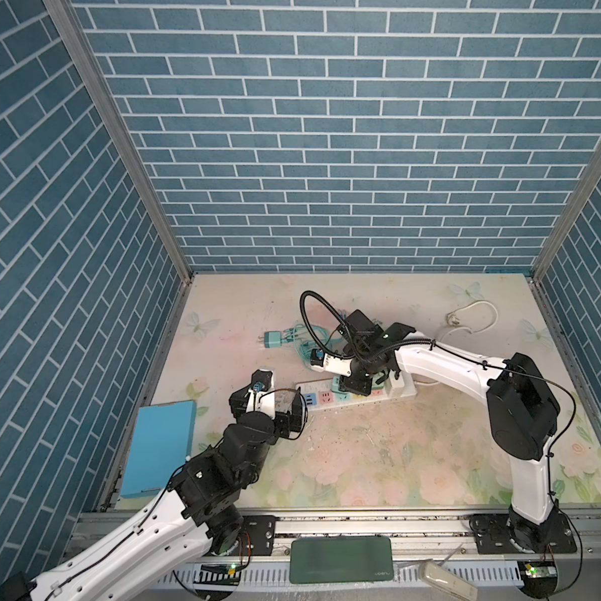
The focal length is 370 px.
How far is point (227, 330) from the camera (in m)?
1.091
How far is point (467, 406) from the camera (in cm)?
94.0
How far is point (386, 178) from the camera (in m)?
1.013
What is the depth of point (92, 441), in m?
0.816
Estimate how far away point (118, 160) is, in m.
0.925
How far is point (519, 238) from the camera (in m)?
1.174
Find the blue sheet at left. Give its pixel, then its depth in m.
(161, 440), 0.850 m
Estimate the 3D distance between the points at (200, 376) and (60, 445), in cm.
32.8
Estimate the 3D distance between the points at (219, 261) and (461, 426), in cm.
90.9
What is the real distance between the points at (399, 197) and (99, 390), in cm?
89.8
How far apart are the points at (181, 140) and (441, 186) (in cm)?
69.6
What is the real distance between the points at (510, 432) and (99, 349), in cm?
86.0
